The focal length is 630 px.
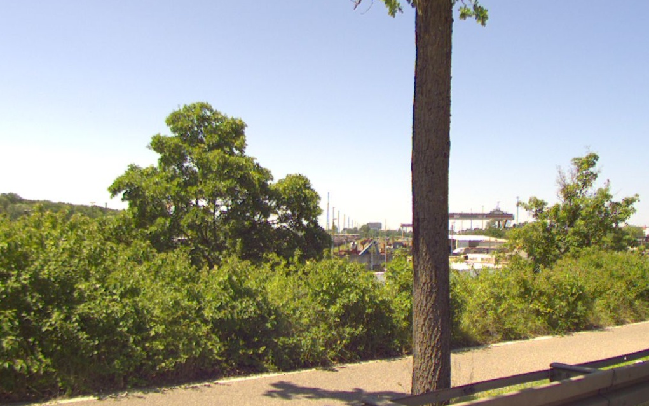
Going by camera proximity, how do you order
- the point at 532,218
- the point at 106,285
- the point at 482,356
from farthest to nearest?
the point at 532,218
the point at 482,356
the point at 106,285

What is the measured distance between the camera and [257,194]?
1417 cm

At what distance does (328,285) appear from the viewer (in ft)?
27.8

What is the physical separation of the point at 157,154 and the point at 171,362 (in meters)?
8.27

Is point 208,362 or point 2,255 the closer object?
point 2,255

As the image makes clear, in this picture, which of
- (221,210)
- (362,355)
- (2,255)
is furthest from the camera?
(221,210)

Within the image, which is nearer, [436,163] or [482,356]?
[436,163]

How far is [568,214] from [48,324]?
19761mm

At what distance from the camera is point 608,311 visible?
1427cm

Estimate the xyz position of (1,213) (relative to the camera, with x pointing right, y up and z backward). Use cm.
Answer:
(-374, -11, -714)

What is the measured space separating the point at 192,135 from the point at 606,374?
992 centimetres

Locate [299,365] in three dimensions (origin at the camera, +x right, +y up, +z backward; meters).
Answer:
(-0.30, -1.85, -7.36)

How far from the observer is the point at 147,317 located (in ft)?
21.4

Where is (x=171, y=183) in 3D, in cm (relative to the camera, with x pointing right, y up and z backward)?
(-340, 41, -1399)

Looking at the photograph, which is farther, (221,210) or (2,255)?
(221,210)

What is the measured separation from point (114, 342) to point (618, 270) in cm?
1408

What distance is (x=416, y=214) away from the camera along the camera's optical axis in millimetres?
4424

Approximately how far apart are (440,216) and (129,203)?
1019cm

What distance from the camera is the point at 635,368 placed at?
8.24 meters

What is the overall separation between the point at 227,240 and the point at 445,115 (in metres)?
9.68

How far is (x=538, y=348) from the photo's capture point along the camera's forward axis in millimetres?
9888

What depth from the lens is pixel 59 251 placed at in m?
6.66

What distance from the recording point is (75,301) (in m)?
6.10
